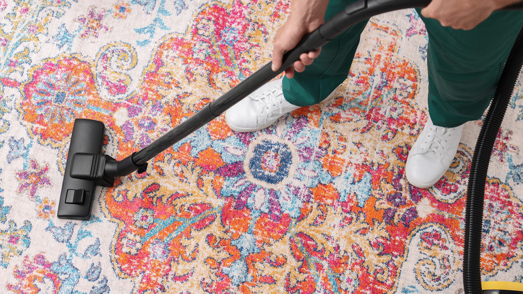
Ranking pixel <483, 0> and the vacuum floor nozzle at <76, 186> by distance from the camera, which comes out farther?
the vacuum floor nozzle at <76, 186>
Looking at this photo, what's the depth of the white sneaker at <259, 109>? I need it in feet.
around 5 ft
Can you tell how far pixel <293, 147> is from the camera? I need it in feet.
around 5 ft
